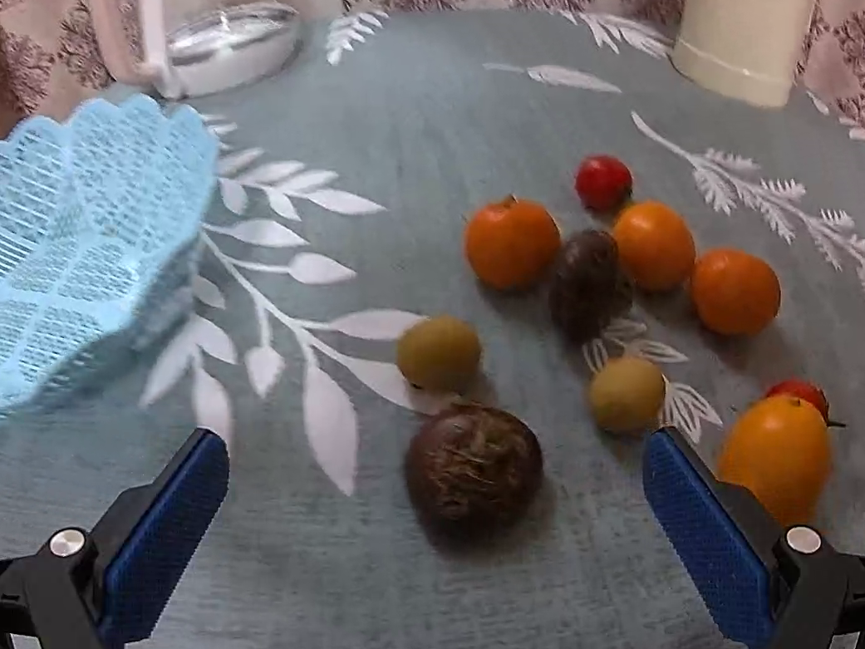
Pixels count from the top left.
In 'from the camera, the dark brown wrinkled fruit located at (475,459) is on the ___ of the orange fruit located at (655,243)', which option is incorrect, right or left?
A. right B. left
A. right
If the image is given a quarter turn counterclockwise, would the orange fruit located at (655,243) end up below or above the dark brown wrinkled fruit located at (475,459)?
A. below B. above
B. above
